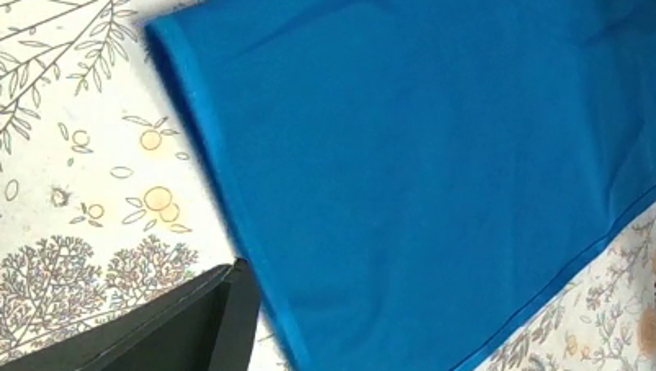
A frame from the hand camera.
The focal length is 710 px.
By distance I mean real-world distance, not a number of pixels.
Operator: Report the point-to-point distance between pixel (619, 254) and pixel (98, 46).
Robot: 38.4 centimeters
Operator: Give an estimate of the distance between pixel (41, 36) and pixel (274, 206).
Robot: 11.5 centimeters
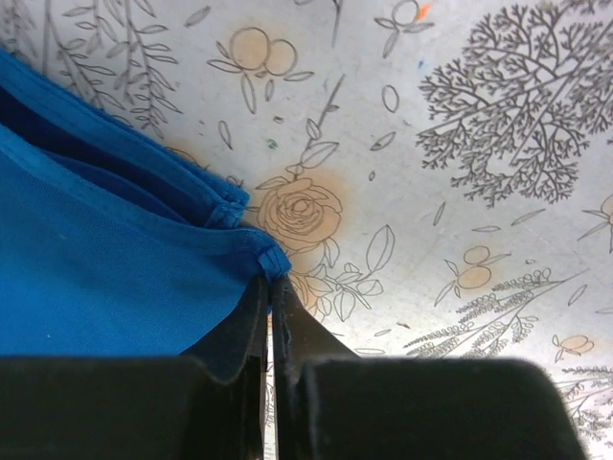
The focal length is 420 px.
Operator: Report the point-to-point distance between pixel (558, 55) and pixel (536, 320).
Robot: 10.2 centimeters
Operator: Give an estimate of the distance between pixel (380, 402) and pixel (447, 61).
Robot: 9.4 centimeters
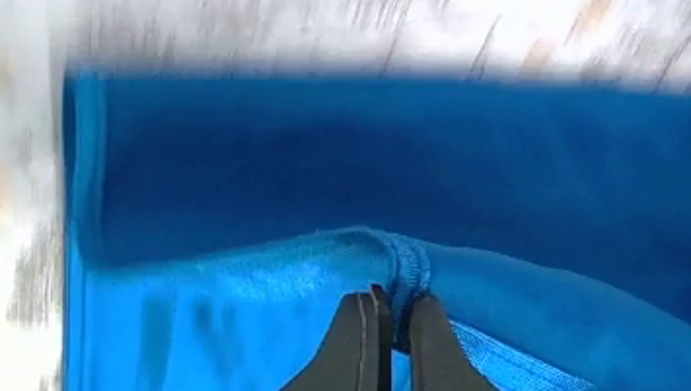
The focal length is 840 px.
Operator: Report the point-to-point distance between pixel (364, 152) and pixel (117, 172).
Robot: 8.9 centimeters
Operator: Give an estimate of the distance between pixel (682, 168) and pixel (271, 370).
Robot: 20.9 centimeters
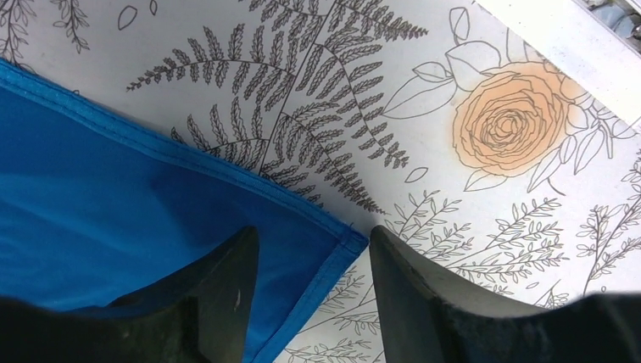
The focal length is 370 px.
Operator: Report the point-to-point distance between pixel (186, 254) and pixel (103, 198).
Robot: 4.0 centimeters
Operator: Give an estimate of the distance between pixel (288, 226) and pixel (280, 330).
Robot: 6.1 centimeters
